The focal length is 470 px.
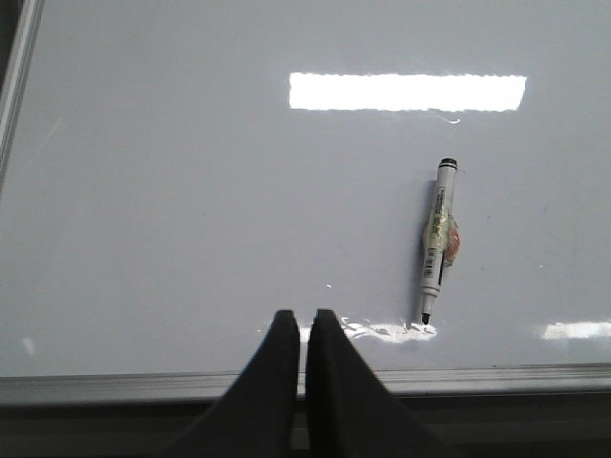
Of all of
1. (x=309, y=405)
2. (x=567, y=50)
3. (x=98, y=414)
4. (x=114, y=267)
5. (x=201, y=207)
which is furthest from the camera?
(x=567, y=50)

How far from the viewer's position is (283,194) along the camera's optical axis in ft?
1.281

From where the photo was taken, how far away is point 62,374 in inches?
12.98

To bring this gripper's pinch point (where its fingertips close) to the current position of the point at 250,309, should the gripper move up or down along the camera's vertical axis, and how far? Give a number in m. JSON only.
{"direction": "down", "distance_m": 0.042}

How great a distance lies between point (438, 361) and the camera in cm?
35.8

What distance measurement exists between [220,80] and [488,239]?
0.890 feet

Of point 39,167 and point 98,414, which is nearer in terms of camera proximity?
point 98,414

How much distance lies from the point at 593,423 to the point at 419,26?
386 mm

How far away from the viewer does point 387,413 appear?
0.072 metres

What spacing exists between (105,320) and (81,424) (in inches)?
2.80

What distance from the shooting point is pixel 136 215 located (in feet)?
1.225

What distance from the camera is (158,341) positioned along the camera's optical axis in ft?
1.124

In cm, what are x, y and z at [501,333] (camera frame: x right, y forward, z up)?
(15.2, 36.9, -9.6)

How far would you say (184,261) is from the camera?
14.30 inches

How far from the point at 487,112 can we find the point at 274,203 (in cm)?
21.8

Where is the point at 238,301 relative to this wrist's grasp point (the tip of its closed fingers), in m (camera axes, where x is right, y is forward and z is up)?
(-0.051, 0.240, -0.037)

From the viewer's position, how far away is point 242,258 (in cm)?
36.8

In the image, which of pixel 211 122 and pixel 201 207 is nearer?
pixel 201 207

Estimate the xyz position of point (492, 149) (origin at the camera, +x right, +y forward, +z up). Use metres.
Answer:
(0.167, 0.424, 0.054)

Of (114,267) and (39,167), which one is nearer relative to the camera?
(114,267)

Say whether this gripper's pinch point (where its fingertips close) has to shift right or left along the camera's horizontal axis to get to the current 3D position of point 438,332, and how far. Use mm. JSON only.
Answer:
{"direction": "right", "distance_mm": 103}

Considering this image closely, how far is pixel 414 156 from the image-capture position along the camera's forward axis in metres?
0.415

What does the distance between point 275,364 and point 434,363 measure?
0.303m

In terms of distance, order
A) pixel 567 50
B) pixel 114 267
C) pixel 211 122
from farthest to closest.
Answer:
pixel 567 50 → pixel 211 122 → pixel 114 267

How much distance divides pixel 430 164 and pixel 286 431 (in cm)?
36.9

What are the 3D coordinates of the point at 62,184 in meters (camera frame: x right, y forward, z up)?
(-0.193, 0.377, 0.020)

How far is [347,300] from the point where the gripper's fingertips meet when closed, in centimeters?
25.4
